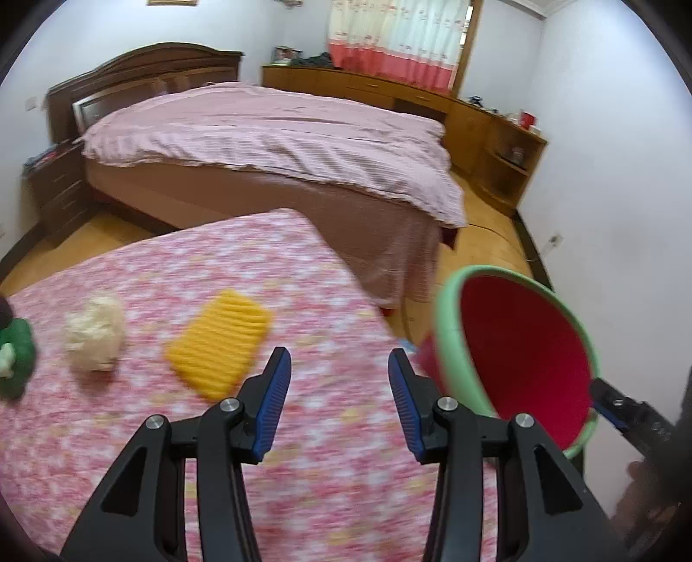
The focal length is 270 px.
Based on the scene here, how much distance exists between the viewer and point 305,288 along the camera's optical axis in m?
0.243

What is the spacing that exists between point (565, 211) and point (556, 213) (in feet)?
0.368

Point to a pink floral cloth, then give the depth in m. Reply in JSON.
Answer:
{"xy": [303, 454], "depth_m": 0.143}

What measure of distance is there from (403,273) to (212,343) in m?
0.633

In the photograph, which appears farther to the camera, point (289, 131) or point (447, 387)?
point (289, 131)

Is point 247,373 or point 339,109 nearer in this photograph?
point 247,373

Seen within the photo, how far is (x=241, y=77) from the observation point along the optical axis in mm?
2156

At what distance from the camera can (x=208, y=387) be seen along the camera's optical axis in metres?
0.151

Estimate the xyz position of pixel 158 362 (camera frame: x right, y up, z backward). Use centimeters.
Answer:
(-14.2, -6.0, -16.4)

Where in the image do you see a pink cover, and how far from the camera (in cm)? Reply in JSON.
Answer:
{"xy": [281, 138], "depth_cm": 72.9}

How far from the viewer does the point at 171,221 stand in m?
0.913

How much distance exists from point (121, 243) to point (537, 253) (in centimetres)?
244.4

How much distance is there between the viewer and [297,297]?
23.4cm

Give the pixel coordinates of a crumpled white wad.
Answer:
[95,335]

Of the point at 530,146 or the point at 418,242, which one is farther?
the point at 530,146

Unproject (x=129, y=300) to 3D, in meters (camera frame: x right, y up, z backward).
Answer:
(-0.205, -0.014, -0.194)

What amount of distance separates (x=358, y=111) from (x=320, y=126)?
637mm

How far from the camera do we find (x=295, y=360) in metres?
0.190

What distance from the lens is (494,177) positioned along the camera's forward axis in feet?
6.647

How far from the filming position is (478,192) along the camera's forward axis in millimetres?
2130
